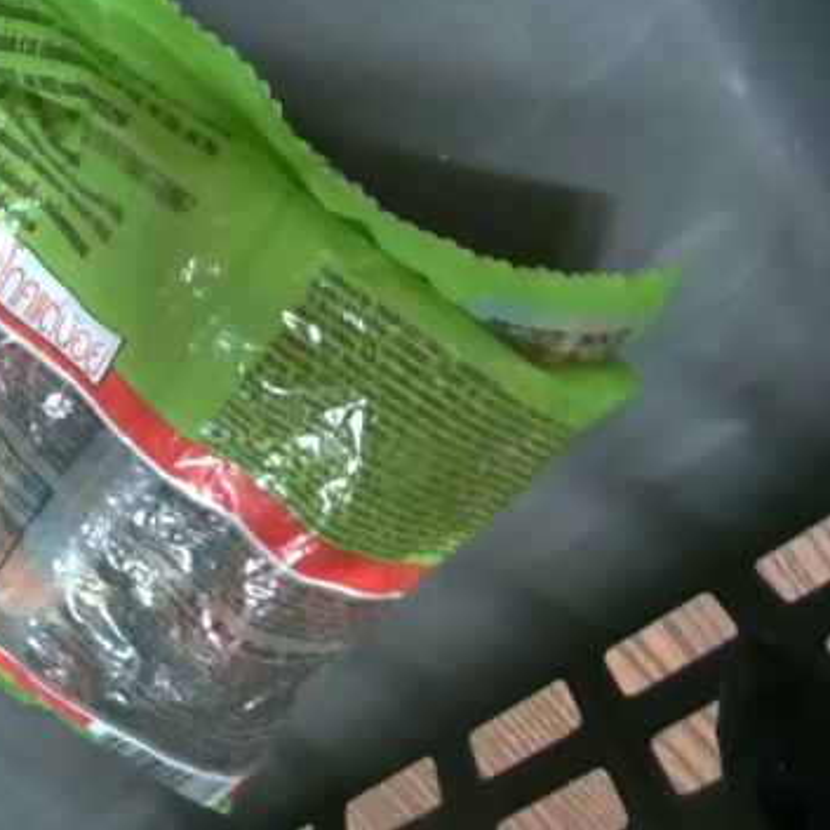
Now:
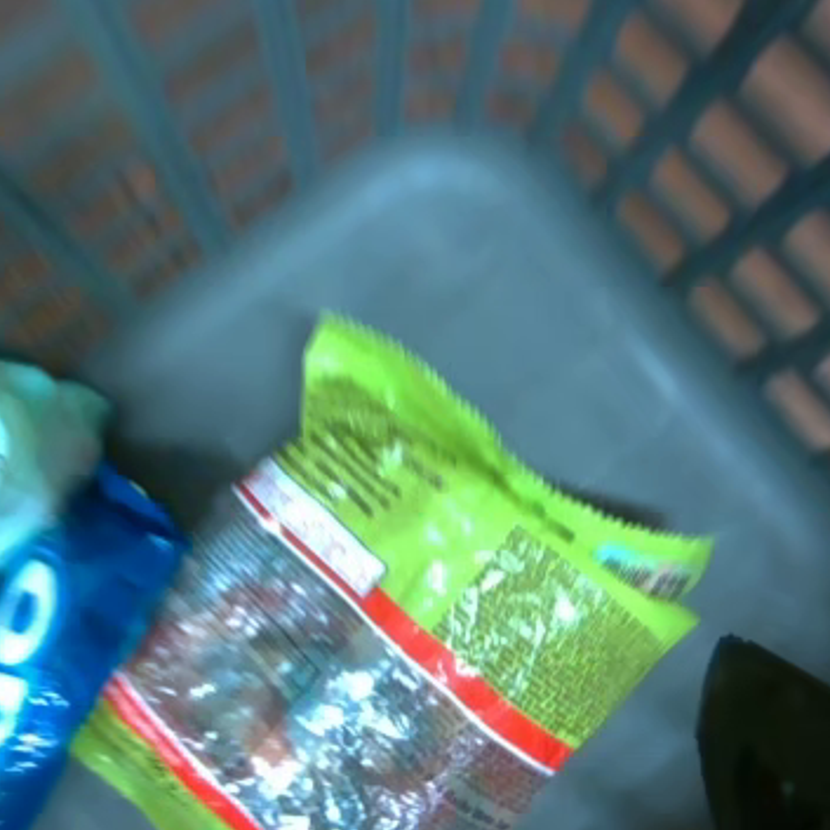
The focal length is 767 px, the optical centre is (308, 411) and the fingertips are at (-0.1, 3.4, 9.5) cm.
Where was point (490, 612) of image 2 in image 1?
[285, 414]
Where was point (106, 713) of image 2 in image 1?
out of view
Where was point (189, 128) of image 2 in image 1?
out of view
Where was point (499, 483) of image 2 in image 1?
[298, 186]
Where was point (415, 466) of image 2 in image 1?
[134, 165]
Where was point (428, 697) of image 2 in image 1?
[207, 526]
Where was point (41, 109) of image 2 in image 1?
out of view
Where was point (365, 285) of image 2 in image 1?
out of view
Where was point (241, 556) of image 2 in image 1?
out of view
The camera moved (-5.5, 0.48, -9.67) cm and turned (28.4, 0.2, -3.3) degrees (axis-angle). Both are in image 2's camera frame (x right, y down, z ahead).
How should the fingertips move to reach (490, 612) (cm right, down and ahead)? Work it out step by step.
Same point in image 1: (285, 414)
Lens distortion: small
With the camera's turn undone = (285, 414) rotated by (-28.4, -0.2, 3.3) degrees = (267, 828)
Disparity in x = 267 - 490 = -223 px
Pixels from centre = 267 - 308 = -41 px
Depth = (focal length * move right - pixels from centre * move ahead) / disparity = (767 * (-5.5) - (-41) * (-9.67)) / (-223) = (-4218.5 - 396.47) / (-223) = -4614.97 / (-223) = 20.7 cm
Right of the camera = (x - centre x) * depth / focal length = (490 - 308) * 20.7 / 767 = 4.9 cm
Down from the camera = (y - centre y) * depth / focal length = (612 - 411) * 20.7 / 767 = 5.4 cm
From the fingertips = (right, down, depth) - fingertips = (4.9, 5.4, 20.7) - (-0.1, 3.4, 9.5) = (5.0, 2.0, 11.2) cm
Would closing now pinch that exact spot? no
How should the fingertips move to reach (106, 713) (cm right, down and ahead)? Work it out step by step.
Same point in image 1: out of view, so can't triangulate
Depth ~ 23.2 cm
Right of the camera = (x - centre x) * depth / focal length = (106 - 308) * 23.2 / 767 = -6.1 cm
Down from the camera = (y - centre y) * depth / focal length = (713 - 411) * 23.2 / 767 = 9.1 cm
From the fingertips = (right, down, depth) - fingertips = (-6.1, 9.1, 23.2) - (-0.1, 3.4, 9.5) = (-6.0, 5.7, 13.7) cm
Would closing now pinch that exact spot? no
